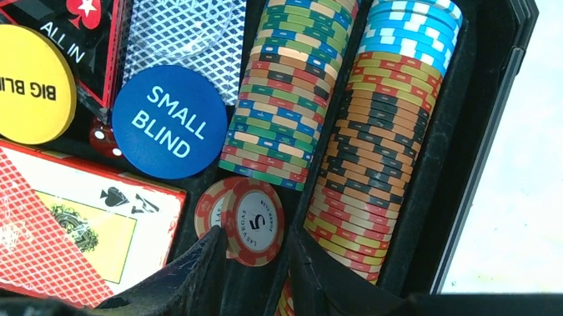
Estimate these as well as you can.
Input: Would the gripper still be short of the yellow button located at (17, 67) after advancing 70 millimetres in the direction it points?
Options: No | Yes
Output: No
Input: How much further along its pointing direction must the tool tip go to reach the level of the blue button located at (168, 113)?
Options: 42 millimetres | 11 millimetres | 17 millimetres | 26 millimetres
Output: 42 millimetres
Input: lateral offset of the yellow button located at (17, 67) from the gripper fingers?
Options: left 97 millimetres | right 97 millimetres
Output: left 97 millimetres
Input: Is it a move to the right to line the TCP up with the blue button located at (168, 113)?
Options: No | Yes
Output: No
